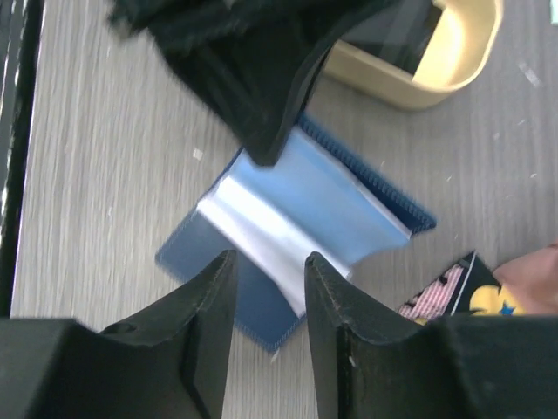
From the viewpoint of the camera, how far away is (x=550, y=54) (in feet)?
1.011

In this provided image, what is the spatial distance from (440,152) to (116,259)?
0.815ft

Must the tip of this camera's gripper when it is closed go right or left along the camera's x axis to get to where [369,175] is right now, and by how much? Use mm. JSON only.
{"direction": "right", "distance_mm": 48}

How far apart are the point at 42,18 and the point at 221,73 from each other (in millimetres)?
197

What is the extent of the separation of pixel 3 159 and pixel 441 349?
30.1 centimetres

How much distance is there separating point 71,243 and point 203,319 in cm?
21.0

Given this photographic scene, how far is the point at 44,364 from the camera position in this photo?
0.102ft

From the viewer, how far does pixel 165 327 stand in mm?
74

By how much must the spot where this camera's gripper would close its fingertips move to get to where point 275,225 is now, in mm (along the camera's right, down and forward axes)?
(2, -10, 72)

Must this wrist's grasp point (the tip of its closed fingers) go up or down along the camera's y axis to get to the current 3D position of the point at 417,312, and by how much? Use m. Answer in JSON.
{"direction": "down", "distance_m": 0.052}

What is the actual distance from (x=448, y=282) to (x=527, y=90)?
0.170 meters

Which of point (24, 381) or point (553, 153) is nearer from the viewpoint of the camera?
point (24, 381)

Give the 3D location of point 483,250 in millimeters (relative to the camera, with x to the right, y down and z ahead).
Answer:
(154, 31, 283)

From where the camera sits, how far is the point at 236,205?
0.220 m

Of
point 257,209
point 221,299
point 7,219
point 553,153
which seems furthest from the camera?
point 553,153

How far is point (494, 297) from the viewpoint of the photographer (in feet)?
0.854

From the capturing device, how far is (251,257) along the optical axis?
0.225 metres

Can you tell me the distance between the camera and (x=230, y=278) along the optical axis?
111mm

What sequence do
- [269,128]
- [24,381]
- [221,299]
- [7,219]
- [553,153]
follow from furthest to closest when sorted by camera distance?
1. [553,153]
2. [7,219]
3. [269,128]
4. [221,299]
5. [24,381]

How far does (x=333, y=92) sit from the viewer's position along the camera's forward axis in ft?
0.932

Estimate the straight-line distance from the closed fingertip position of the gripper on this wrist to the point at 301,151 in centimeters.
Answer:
6.4

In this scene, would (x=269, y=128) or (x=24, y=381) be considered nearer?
(x=24, y=381)

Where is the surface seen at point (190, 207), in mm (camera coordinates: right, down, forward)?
(-62, -1, 263)

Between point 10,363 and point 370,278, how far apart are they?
0.849 feet

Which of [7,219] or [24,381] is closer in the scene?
[24,381]

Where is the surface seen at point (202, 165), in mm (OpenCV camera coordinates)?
(-54, -31, 267)

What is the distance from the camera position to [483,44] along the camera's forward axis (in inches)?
10.20
